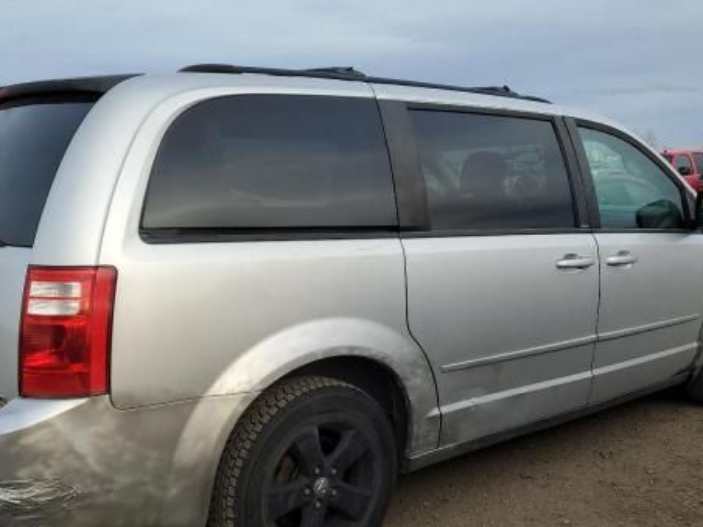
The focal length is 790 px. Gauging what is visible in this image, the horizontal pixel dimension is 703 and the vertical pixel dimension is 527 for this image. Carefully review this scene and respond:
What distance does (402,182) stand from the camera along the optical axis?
120 inches

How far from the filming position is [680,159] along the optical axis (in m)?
16.3

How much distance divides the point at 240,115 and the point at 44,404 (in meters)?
1.12

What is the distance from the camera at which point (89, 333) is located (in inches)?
89.0

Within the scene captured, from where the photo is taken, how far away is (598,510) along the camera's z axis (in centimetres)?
340

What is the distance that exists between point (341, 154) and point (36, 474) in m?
1.48

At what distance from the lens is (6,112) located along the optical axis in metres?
2.97

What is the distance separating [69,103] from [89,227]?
60 cm

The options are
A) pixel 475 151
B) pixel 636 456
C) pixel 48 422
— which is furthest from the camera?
pixel 636 456

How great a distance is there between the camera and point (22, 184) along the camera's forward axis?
2618 millimetres

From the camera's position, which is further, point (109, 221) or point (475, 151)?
point (475, 151)

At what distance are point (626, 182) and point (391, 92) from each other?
5.17ft

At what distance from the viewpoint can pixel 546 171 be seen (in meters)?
3.67

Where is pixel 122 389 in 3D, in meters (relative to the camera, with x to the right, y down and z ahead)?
(-0.67, 0.37, 2.30)

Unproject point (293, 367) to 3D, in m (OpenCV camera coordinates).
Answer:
(-0.19, 0.34, 2.60)

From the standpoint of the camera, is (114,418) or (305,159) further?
(305,159)

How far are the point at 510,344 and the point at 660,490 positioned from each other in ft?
3.51

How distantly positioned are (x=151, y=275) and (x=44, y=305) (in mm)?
310

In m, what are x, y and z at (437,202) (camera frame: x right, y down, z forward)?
(0.34, -0.24, 3.16)

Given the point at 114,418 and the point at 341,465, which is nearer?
the point at 114,418

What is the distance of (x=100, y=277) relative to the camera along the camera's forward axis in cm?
228

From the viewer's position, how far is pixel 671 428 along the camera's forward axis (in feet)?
14.6

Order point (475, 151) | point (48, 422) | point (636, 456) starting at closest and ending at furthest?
point (48, 422), point (475, 151), point (636, 456)
